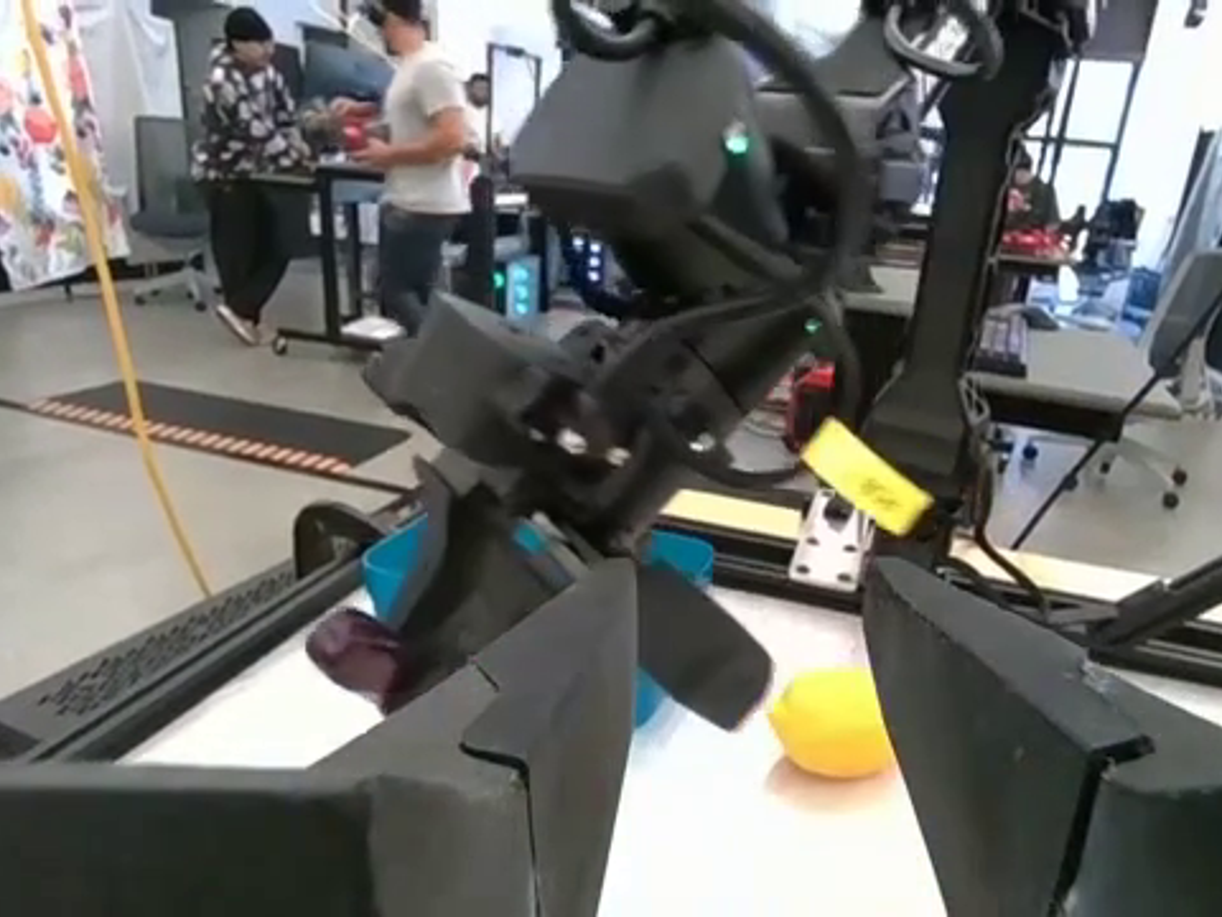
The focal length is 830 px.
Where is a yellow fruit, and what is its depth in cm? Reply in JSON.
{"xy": [828, 709], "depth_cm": 41.9}
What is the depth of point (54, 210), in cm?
452.9
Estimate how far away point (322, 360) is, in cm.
418.2
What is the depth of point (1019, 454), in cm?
334.5
